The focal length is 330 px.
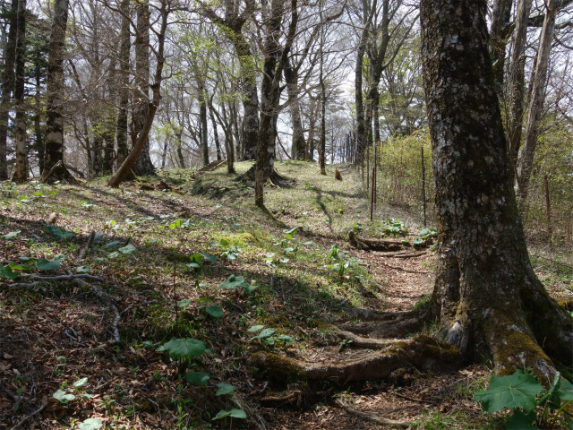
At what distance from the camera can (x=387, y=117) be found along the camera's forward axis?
2545 cm

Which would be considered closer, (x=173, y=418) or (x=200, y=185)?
(x=173, y=418)

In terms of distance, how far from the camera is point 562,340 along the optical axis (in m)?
2.61

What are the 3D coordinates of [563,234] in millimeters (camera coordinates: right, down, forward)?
(5537, 385, 6641)

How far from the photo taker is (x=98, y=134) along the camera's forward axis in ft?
56.3

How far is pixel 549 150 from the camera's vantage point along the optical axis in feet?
24.7

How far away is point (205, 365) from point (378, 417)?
1271mm

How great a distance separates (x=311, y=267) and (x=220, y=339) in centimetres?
260

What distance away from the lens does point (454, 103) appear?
2809mm

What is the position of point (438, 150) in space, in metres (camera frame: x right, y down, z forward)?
(1.34, -0.56, 2.92)

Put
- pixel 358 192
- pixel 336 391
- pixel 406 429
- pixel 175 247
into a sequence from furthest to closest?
pixel 358 192, pixel 175 247, pixel 336 391, pixel 406 429

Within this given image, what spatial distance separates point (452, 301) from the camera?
2.89 metres

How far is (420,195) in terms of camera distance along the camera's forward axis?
34.4ft

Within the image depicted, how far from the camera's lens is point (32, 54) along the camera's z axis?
17.8 metres

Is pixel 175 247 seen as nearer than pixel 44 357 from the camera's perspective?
No

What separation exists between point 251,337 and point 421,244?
5.34m

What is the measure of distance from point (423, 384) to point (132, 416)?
6.69ft

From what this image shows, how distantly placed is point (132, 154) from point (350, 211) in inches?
259

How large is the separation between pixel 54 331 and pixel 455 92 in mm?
3659

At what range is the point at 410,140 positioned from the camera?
11.8 metres

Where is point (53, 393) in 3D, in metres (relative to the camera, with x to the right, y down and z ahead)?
(-1.39, 1.07, 1.99)

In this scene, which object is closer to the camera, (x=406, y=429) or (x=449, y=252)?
(x=406, y=429)

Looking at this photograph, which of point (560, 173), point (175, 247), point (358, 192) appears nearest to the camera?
point (175, 247)
